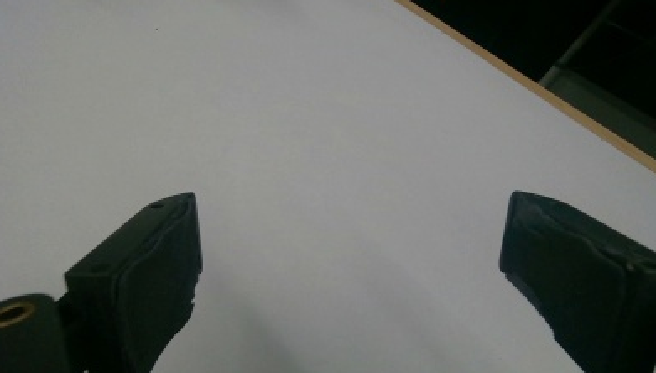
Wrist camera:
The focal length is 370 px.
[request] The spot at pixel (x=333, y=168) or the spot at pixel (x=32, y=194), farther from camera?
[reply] spot at pixel (x=333, y=168)
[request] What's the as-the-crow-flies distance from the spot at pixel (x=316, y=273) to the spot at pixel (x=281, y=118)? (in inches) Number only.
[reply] 4.2
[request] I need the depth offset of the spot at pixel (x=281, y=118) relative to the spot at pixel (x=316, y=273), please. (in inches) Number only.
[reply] 2.5
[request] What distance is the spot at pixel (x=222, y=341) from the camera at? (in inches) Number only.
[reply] 5.2
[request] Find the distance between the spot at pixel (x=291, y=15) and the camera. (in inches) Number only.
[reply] 12.9
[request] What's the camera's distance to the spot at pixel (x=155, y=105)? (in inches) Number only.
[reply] 7.9
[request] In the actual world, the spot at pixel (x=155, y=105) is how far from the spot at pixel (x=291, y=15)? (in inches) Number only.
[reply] 7.1
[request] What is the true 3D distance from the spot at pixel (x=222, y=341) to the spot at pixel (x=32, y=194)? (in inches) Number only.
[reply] 3.9
